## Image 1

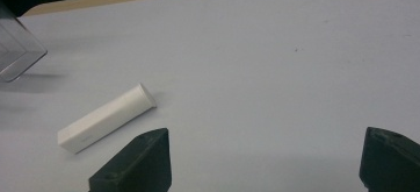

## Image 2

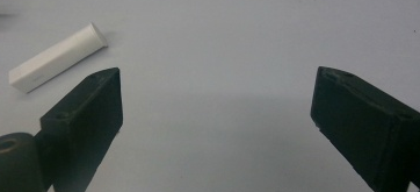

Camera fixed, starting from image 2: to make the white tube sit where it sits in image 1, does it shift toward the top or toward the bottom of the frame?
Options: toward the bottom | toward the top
toward the bottom
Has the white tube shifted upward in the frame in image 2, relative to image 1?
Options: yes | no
yes
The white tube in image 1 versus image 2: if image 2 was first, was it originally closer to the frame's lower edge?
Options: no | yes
no
